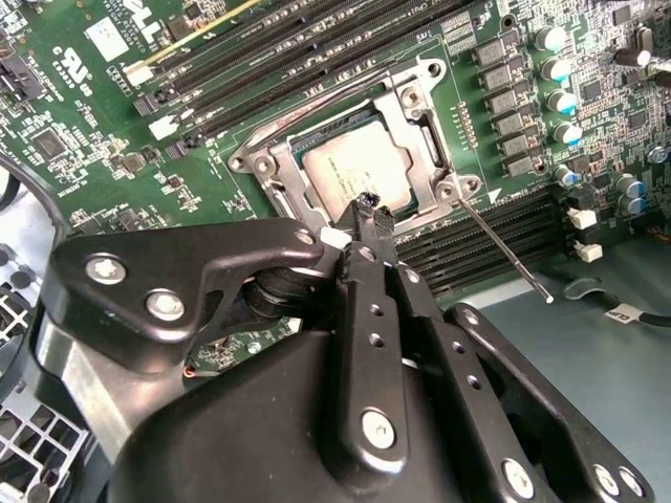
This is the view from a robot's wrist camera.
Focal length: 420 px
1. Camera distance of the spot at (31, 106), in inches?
Approximately 7 in.
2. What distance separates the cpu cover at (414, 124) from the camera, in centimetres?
Approximately 18 cm.
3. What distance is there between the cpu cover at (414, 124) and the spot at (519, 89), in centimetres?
Approximately 5 cm.
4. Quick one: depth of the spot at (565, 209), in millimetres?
Approximately 188 mm.
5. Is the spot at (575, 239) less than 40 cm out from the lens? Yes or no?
Yes.
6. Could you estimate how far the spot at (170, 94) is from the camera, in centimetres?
Approximately 17 cm.
